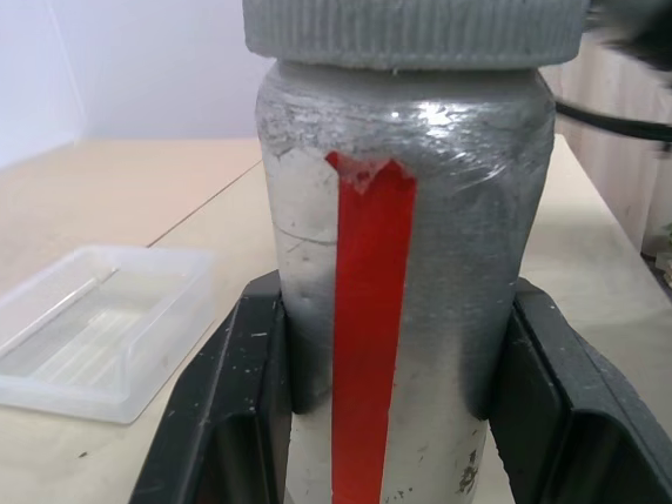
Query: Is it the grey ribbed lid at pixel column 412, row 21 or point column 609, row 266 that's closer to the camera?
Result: the grey ribbed lid at pixel column 412, row 21
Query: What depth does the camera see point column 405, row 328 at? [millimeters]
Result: 67 mm
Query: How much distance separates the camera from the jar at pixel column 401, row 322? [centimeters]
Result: 6.6 cm
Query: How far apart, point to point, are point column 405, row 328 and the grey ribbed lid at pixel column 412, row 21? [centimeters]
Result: 4.0 cm
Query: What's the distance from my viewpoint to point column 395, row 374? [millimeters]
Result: 71 mm
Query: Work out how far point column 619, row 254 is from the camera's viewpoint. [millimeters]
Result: 332 mm
